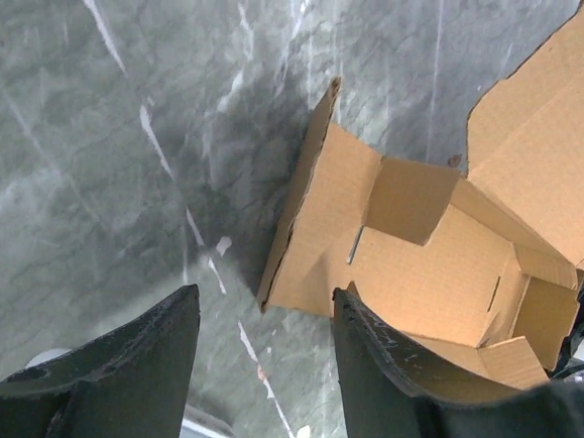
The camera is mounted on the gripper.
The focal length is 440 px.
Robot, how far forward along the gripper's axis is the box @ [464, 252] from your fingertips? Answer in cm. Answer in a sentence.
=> To be level with the box @ [464, 252], the gripper must still advance 10.7 centimetres.
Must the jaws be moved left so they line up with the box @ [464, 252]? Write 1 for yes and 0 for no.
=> 0
